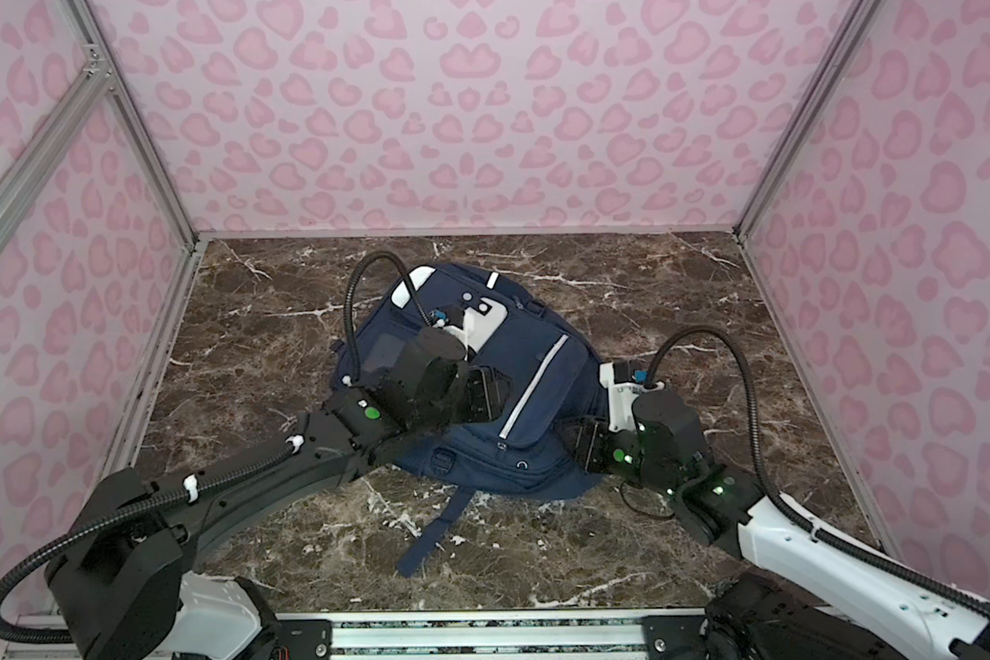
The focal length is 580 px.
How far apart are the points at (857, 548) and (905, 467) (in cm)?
48.7
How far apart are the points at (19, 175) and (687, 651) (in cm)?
105.4
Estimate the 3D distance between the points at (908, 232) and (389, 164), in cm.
85.0
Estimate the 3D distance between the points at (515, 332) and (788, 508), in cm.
48.7
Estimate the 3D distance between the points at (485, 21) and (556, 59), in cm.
14.1
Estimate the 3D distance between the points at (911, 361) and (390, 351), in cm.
77.6
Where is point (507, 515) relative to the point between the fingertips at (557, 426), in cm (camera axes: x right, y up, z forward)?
-6.9, -13.9, 2.9
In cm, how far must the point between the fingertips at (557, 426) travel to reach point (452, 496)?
19.5
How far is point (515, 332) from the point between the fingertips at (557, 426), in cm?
19.8
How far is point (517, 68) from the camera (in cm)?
98.8
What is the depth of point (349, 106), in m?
1.044
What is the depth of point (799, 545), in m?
0.529
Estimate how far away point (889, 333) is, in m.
0.893
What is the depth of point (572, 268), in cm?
117.6
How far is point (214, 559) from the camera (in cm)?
82.8
